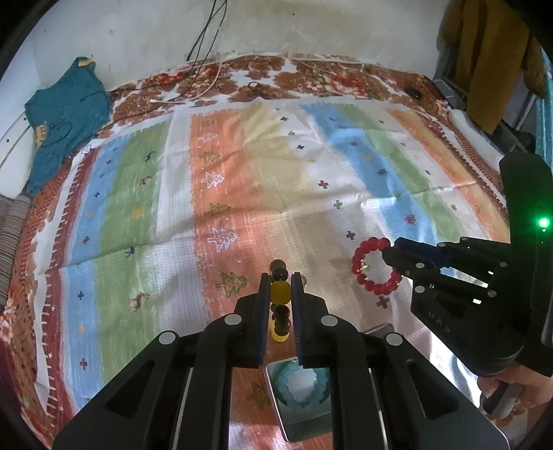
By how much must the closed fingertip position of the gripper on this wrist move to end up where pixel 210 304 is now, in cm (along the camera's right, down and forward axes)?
(-8.9, 6.3, 12.0)

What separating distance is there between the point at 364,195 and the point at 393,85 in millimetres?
802

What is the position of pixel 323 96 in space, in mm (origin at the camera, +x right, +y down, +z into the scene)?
(147, -450, 615)

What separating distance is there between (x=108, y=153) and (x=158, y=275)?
1.386 feet

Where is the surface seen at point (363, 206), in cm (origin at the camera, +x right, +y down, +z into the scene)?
(14.4, -3.7, 34.7)

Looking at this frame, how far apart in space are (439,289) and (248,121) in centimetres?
51.4

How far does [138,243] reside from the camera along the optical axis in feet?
0.929

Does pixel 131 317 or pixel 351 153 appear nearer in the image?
pixel 131 317

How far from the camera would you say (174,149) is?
16.06 inches

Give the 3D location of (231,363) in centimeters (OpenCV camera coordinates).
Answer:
(-1.7, 4.7, 6.1)

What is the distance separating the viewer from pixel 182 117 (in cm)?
48.4

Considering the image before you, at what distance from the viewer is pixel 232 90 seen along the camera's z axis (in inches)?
22.99

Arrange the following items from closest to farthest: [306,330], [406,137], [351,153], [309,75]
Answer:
[306,330] < [351,153] < [406,137] < [309,75]

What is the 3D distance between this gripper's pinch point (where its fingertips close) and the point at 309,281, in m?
0.165

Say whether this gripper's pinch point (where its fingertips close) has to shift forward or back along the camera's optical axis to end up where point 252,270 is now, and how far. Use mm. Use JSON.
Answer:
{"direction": "forward", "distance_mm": 159}

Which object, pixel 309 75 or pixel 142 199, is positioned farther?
pixel 309 75

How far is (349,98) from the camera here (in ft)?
2.087

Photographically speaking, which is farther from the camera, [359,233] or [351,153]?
[351,153]

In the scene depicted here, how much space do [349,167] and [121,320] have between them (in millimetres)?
490

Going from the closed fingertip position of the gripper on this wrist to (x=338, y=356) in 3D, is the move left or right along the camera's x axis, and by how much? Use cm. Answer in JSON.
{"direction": "right", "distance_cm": 1.9}

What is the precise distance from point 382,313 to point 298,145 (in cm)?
36.8

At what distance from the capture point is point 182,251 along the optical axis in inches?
11.06

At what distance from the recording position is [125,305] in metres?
0.231

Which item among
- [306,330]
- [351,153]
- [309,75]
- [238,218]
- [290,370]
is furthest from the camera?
[309,75]

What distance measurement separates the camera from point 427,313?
0.306ft

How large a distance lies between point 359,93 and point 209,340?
2.931ft

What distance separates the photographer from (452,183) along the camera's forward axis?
447 millimetres
